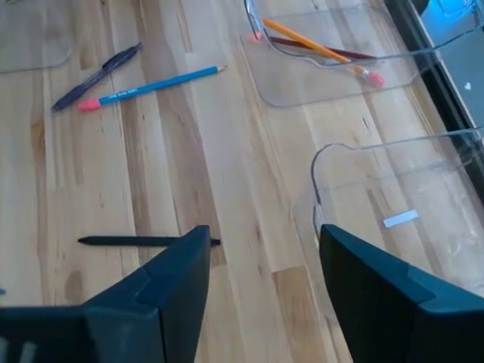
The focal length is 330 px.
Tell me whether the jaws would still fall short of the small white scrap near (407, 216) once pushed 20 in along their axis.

nope

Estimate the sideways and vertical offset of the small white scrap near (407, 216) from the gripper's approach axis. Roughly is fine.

right by 19 cm / down by 12 cm

